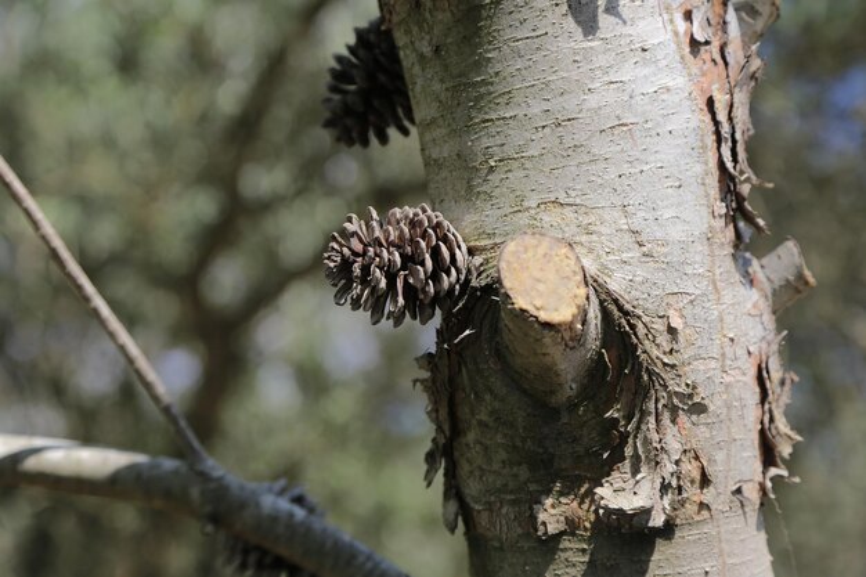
**I want to know how far the grey branch @ (x=786, y=274) is from the camera.
a. 140.4 cm b. 35.5 cm c. 70.6 cm d. 17.9 cm**
c

**How broad is the grey branch @ (x=786, y=274)?
a. 2.9 cm b. 5.7 cm**
a

**The cut branch stub @ (x=547, y=317) — how wide is it in reality?
a. 3.8 cm b. 0.8 cm c. 1.7 cm**
a

**need distance the cut branch stub @ (x=547, y=317) to the grey branch @ (x=786, y=274)
a. 28.0 cm b. 5.6 cm c. 16.4 cm d. 9.6 cm**
c

